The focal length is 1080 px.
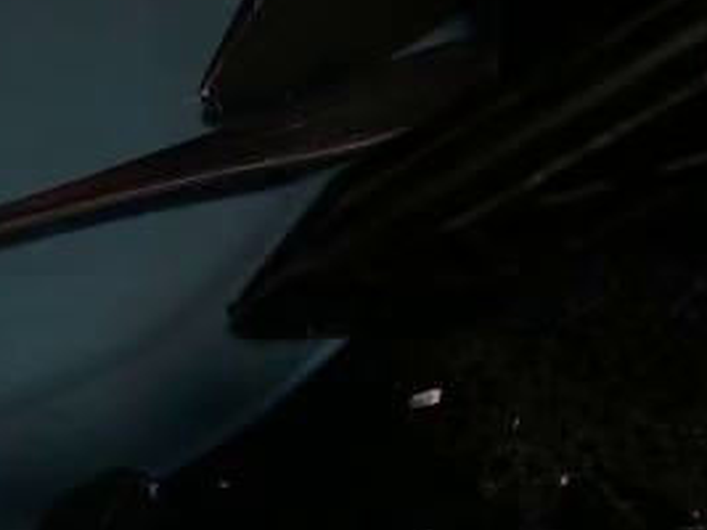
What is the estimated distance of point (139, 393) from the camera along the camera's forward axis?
16.7cm

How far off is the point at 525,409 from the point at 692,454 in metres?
0.025

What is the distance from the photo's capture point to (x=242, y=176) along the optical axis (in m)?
0.192

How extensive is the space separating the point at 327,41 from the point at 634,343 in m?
0.072

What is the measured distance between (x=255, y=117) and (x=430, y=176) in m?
0.061

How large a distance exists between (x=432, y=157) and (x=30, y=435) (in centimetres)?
7.7

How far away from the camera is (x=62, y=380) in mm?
175

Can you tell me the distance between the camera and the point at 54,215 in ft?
0.634

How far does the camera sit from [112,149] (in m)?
0.207

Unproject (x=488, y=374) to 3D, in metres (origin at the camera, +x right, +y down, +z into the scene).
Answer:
(0.021, 0.017, 0.171)

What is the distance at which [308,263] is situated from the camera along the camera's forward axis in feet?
0.511

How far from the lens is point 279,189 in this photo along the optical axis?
0.191 m

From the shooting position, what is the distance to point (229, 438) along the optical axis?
0.159m

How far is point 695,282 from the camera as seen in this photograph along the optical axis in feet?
0.583

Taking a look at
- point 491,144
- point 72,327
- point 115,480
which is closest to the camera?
point 115,480

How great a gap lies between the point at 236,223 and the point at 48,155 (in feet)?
0.149

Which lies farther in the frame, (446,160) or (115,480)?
(446,160)

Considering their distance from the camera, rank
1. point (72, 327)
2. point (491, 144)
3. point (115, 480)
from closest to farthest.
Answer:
point (115, 480)
point (491, 144)
point (72, 327)

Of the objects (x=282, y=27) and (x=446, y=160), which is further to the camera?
(x=282, y=27)

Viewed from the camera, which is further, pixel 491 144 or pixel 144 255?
pixel 144 255

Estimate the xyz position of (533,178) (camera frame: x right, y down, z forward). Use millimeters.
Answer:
(22, -10, 137)

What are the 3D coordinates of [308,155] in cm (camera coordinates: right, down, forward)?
(-0.8, -1.9, 18.9)
